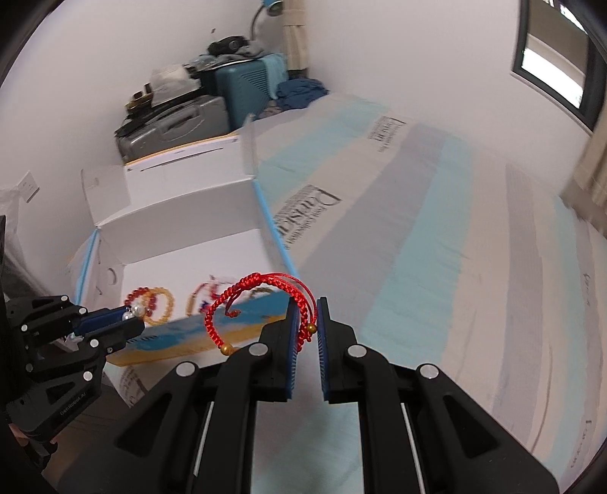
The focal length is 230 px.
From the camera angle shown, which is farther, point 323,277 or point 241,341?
point 323,277

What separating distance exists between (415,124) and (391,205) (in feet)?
1.797

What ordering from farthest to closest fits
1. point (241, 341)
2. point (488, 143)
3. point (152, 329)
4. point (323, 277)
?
point (488, 143) → point (323, 277) → point (241, 341) → point (152, 329)

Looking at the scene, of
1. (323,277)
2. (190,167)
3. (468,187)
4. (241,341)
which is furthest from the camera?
(468,187)

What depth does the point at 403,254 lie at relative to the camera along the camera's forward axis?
452 millimetres

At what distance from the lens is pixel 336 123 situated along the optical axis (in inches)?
32.64

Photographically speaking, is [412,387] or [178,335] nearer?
[412,387]

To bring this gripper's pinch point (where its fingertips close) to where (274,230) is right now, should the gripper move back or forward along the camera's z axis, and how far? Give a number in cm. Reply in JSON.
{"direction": "forward", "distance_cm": 18.2}

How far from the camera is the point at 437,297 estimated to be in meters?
0.388

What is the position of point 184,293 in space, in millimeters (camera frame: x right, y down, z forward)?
(-223, 81, 366)

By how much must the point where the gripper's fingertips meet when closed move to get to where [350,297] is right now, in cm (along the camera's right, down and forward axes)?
(6.8, 4.9, 25.6)

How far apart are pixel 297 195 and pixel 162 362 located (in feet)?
1.514

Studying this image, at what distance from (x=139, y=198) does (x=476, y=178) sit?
1.072 m

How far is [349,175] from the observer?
2.038 ft

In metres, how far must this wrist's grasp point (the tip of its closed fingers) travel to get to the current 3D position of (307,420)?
0.237

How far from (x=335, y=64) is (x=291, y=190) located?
33.27 inches

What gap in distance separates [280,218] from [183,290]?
253mm

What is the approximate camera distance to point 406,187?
1.974ft

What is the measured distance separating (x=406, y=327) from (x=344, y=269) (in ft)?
0.502

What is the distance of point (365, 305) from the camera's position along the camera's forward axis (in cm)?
37.7

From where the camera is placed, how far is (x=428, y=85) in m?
0.739

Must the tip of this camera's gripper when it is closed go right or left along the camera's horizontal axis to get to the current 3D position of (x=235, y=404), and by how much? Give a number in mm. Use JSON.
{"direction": "left", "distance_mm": 22}

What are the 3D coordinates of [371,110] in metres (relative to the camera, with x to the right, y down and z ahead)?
(0.271, -0.602, 0.878)

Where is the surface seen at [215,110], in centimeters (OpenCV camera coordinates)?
(-37.7, -54.2, 76.0)

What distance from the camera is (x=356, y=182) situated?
60.3cm

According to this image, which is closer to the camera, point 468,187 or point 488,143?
point 468,187

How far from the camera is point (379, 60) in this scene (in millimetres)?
774
